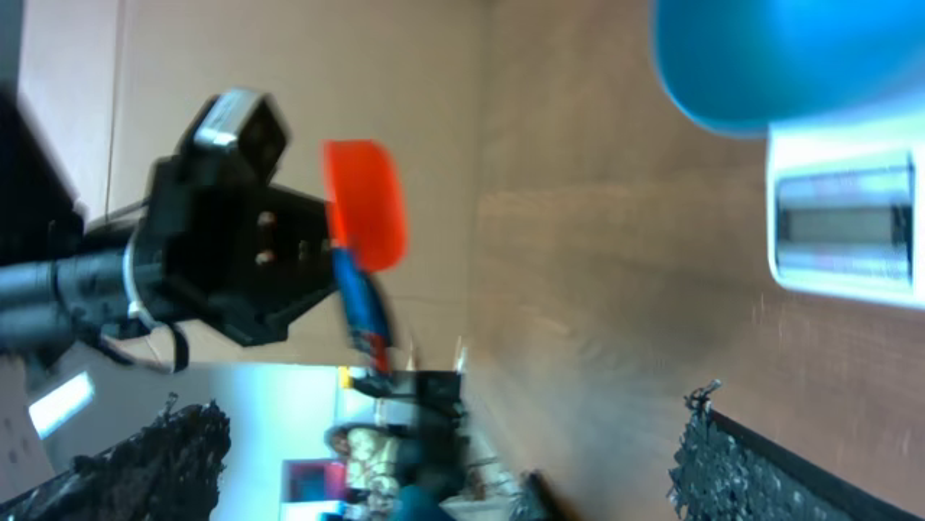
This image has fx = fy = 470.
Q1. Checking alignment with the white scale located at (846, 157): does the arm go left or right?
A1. right

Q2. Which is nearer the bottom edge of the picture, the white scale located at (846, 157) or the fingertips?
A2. the fingertips

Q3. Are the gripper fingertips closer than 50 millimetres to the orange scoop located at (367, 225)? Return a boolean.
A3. false

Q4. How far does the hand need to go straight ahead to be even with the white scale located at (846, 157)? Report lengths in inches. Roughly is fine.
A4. about 6 inches

